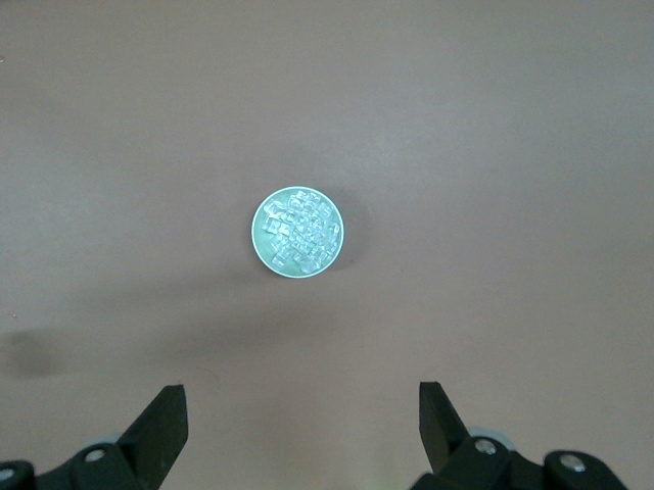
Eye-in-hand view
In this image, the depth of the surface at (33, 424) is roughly 0.663 metres.
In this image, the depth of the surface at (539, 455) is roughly 0.682 metres.
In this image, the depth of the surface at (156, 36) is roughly 0.591 metres.
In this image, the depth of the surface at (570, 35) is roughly 0.597 metres.
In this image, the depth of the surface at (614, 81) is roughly 0.606 metres.
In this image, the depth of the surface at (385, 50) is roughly 0.597 metres.
